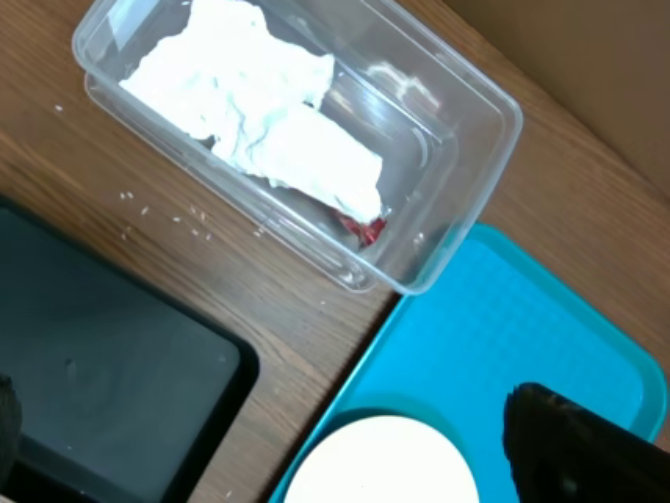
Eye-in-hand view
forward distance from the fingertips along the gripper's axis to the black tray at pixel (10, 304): 27.1 centimetres
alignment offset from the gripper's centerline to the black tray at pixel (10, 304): left 20.9 centimetres, down 17.0 centimetres
